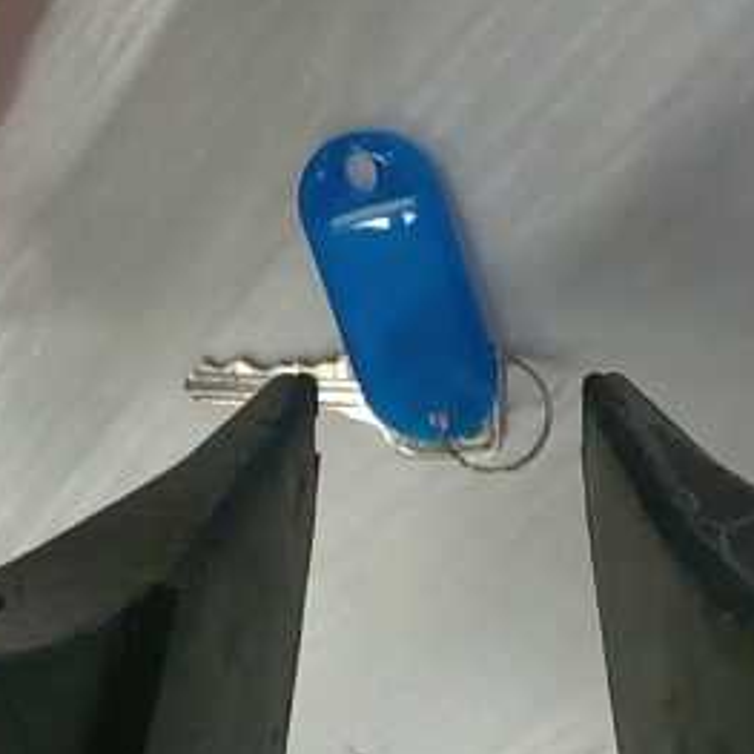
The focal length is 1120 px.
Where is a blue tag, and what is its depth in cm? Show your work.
Location: (371, 199)
Edges: (349, 136), (450, 438)
Size in the image = √((450 − 349)² + (438 − 136)²) = 318 px
Real size ≈ 4.7 cm
Depth = focal length × real size ÷ size in the image = 1120 × 4.7 ÷ 318 = 16.6 cm
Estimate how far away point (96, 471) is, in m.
0.19
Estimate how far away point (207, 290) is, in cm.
17.6
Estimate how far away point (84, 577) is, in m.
0.08
